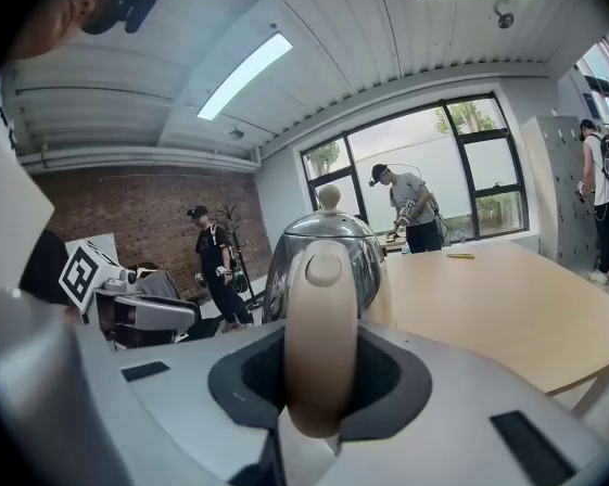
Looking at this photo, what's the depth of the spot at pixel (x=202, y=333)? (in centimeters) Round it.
124 centimeters
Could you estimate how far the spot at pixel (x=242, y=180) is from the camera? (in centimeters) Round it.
301 centimeters
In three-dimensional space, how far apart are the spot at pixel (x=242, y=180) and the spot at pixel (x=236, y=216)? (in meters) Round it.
0.75 meters
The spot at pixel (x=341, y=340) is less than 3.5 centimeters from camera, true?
No
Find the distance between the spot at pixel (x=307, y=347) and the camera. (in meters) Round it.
0.07 meters
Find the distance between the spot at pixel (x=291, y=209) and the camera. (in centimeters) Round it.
297 centimeters
